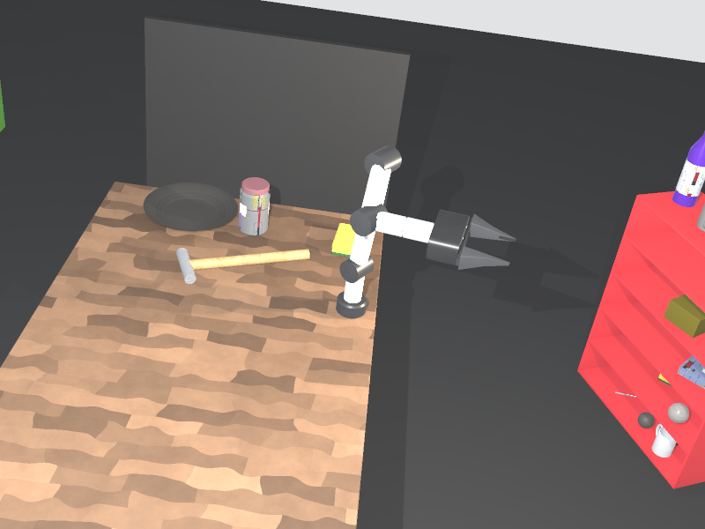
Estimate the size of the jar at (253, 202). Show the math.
Physical span ≈ 14.4 cm
Endpoints: (252, 235), (255, 177)
Span in pixels = √((255 − 252)² + (235 − 177)²) = 58 px
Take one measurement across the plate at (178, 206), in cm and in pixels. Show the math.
Physical span ≈ 23.3 cm
Endpoints: (144, 206), (237, 206)
Span in pixels = 237 − 144 = 93 px
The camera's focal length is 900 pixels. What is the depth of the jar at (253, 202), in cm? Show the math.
Depth = focal length × physical span / span in pixels = 900 × 14.4 / 58 = 223.4 cm
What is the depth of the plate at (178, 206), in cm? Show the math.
Depth = focal length × physical span / span in pixels = 900 × 23.3 / 93 = 225.5 cm
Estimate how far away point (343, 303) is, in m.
1.99
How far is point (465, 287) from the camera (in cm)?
379.2
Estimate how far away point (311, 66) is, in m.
2.52
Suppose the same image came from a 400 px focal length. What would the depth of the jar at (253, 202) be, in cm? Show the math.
Depth = focal length × physical span / span in pixels = 400 × 14.4 / 58 = 99.3 cm
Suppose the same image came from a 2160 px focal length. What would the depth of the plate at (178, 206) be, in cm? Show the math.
Depth = focal length × physical span / span in pixels = 2160 × 23.3 / 93 = 541.2 cm
